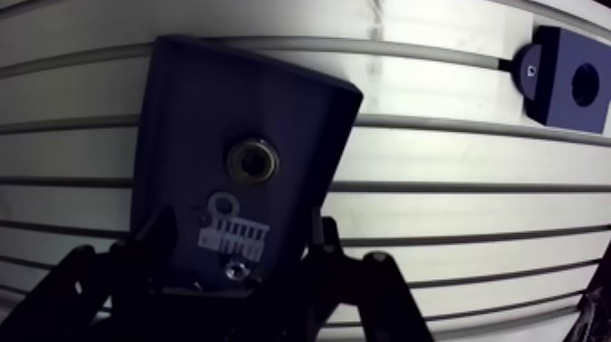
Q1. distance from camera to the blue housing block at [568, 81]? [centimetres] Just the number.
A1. 19.3

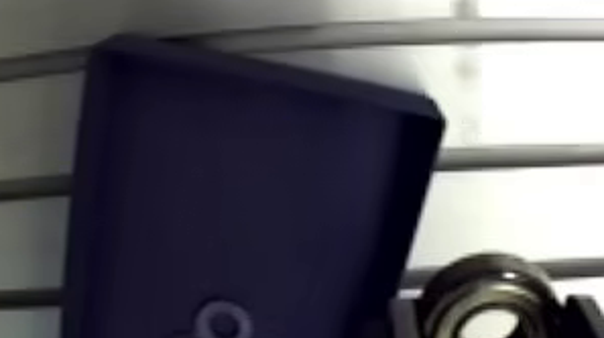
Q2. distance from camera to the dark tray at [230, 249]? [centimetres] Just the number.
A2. 30.7

